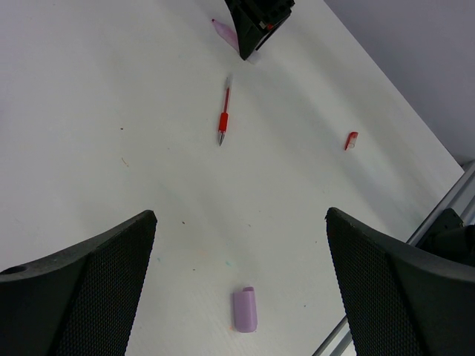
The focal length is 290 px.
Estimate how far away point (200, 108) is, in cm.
40.9
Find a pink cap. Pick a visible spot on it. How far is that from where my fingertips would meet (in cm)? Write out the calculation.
Where the fingertips would meet: at (238, 215), depth ~ 14.9 cm
Pink cap: at (246, 310), depth ~ 30.4 cm
Ahead = object depth - fingertip depth = 30.4 - 14.9 = 15.5 cm
Right of the fingertips ~ 0.6 cm
Down from the fingertips ~ 11.9 cm
Distance = sqrt(ahead**2 + right**2 + down**2) = sqrt(15.5**2 + 0.6**2 + 11.9**2) = 19.6 cm
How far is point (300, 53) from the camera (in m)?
0.548
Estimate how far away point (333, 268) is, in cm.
38.4
